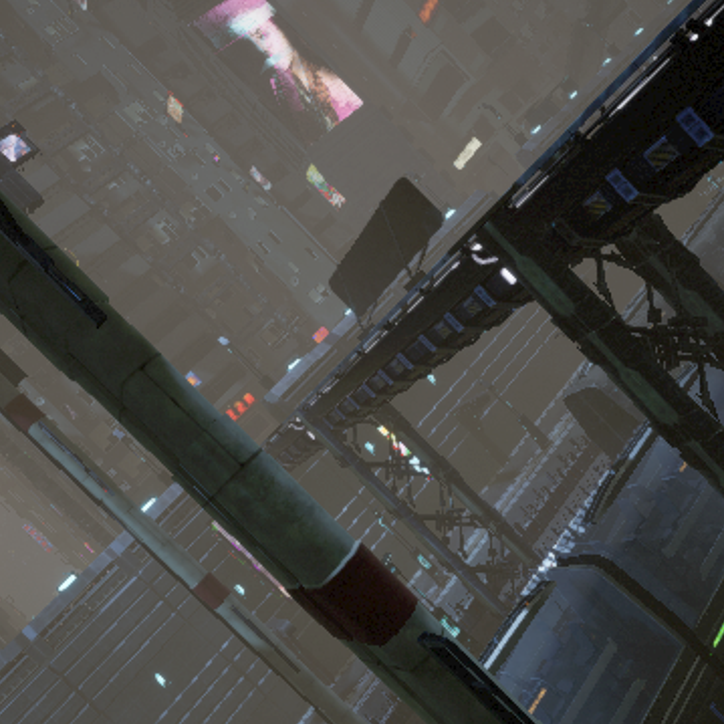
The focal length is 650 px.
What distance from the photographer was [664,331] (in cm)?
1311

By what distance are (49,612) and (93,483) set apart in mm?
14400

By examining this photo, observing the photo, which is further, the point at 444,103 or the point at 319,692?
the point at 444,103

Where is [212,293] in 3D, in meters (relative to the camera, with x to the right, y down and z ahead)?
(-12.68, -5.33, 54.74)

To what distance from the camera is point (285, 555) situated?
8.05 m

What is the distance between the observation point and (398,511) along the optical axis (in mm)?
24765

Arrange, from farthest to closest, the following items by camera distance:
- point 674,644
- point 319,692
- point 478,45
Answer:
1. point 478,45
2. point 319,692
3. point 674,644

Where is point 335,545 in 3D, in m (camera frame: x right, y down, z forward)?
(-0.35, 2.38, 7.98)

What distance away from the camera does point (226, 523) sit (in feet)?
29.8

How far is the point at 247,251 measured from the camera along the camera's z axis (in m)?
56.8

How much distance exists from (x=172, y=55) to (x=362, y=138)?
1826 centimetres

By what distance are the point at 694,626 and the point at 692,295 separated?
739 centimetres

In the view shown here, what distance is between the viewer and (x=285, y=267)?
56.3 meters

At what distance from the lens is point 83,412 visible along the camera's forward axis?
151ft

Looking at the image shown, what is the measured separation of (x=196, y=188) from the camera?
5575 cm

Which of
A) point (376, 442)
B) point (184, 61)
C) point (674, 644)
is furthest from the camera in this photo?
point (184, 61)

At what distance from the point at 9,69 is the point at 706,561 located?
59149 millimetres

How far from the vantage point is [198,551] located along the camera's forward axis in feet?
111

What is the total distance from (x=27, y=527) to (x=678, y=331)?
8033cm

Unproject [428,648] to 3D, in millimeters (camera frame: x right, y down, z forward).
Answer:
(827, 3640, 7758)

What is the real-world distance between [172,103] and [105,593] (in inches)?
1670

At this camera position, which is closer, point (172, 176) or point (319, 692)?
point (319, 692)
